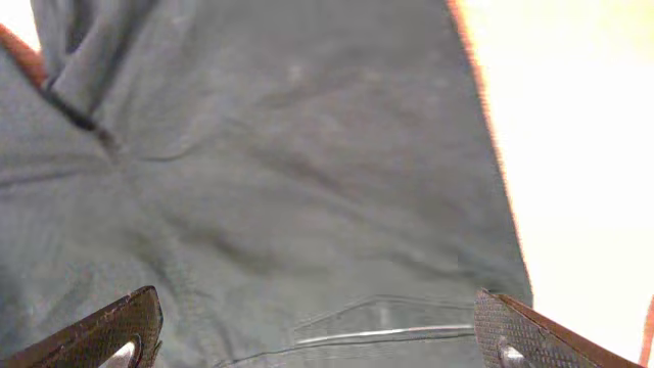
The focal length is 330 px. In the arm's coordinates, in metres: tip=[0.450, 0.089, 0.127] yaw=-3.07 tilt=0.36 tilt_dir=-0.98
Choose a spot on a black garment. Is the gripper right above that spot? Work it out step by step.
Black garment: at (248, 164)
Going straight down, the gripper lands at: (361, 210)
Error right in the image ~ -0.082 m
Error up in the image ~ 0.031 m
Image right, in the arm's axes = (cos(yaw), sin(yaw)) = (cos(-3.07), sin(-3.07)) = (-0.997, -0.072)
Image up, in the arm's axes = (-sin(yaw), cos(yaw)) = (0.072, -0.997)
Move = error right * image right + error up * image up = -0.082 * (-0.997, -0.072) + 0.031 * (0.072, -0.997) = (0.084, -0.025) m
New position = tip + move = (0.450, 0.089) + (0.084, -0.025) = (0.534, 0.064) m
Length of the move = sqrt(0.084**2 + (-0.025)**2) = 0.088 m
Lined up (within 0.02 m)? 0.088 >= 0.02, so no
